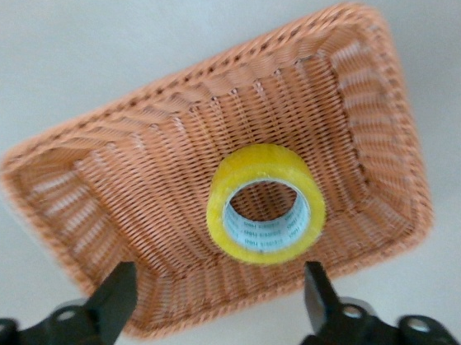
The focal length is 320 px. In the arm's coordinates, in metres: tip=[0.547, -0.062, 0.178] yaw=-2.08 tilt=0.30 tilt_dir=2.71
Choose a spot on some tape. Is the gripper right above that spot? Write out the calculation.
Tape: at (275, 241)
Spot straight below the gripper: (225, 145)
Offset right in the image ≈ 0.048 m
Offset up in the image ≈ -0.086 m
Image right, in the arm's axes = (cos(yaw), sin(yaw)) = (cos(-2.08), sin(-2.08)) = (-0.487, -0.873)
Image up, in the arm's axes = (-sin(yaw), cos(yaw)) = (0.873, -0.487)
Move = offset right * image right + offset up * image up = 0.048 * (-0.487, -0.873) + (-0.086) * (0.873, -0.487) = (-0.098, 0.000) m
New position = tip + move = (0.547, -0.062) + (-0.098, 0.000) = (0.449, -0.062) m
Length of the move = sqrt((-0.098)^2 + 0.000^2) = 0.098 m
Lined up (within 0.02 m)? 0.098 >= 0.02, so no
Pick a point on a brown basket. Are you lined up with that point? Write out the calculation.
Brown basket: at (110, 184)
Spot straight below the gripper: (225, 145)
Offset right in the image ≈ -0.124 m
Offset up in the image ≈ -0.041 m
Image right, in the arm's axes = (cos(yaw), sin(yaw)) = (cos(-2.08), sin(-2.08)) = (-0.487, -0.873)
Image up, in the arm's axes = (-sin(yaw), cos(yaw)) = (0.873, -0.487)
Move = offset right * image right + offset up * image up = -0.124 * (-0.487, -0.873) + (-0.041) * (0.873, -0.487) = (0.025, 0.128) m
New position = tip + move = (0.547, -0.062) + (0.025, 0.128) = (0.572, 0.066) m
Length of the move = sqrt(0.025^2 + 0.128^2) = 0.130 m
Lined up (within 0.02 m)? 0.130 >= 0.02, so no
